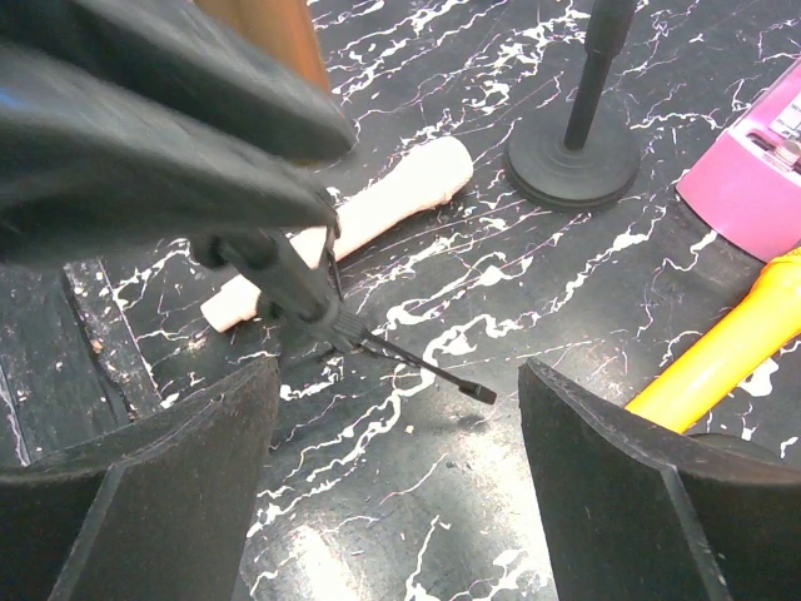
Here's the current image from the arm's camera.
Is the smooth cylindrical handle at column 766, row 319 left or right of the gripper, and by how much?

22.9 centimeters to the right

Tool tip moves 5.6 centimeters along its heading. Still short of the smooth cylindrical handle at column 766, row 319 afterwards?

yep

